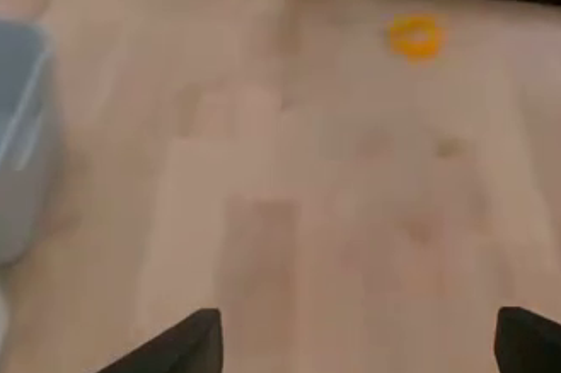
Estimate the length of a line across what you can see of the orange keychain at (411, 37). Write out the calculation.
Physical size: about 5.0 cm
Edges: (389, 37), (442, 37)
Apparent size = 442 - 389 = 53 px
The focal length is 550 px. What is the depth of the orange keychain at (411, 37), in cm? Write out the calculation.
Depth = focal length * physical size / apparent size = 550 * 5.0 / 53 = 51.9 cm
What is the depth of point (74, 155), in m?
0.378
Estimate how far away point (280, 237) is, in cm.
36.2
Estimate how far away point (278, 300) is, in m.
0.336
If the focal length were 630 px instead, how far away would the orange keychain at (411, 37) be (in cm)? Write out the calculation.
Depth = focal length * physical size / apparent size = 630 * 5.0 / 53 = 59.4 cm
